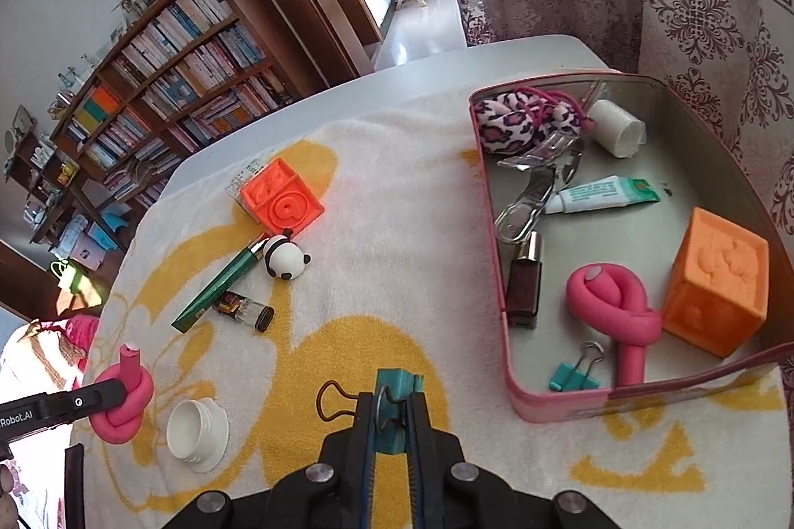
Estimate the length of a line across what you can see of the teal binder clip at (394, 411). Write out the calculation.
Real size ~ 3.1 cm
Edges: (388, 453), (401, 369)
Size in the image = sqrt((401 - 388)**2 + (453 - 369)**2) = 85 px
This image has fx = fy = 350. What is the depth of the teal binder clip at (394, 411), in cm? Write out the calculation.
Depth = focal length * real size / size in the image = 350 * 3.1 / 85 = 12.8 cm
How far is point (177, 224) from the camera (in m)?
0.45
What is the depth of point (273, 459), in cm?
22.3
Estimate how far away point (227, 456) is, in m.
0.24
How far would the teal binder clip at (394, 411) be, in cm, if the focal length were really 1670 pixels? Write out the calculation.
Depth = focal length * real size / size in the image = 1670 * 3.1 / 85 = 60.9 cm
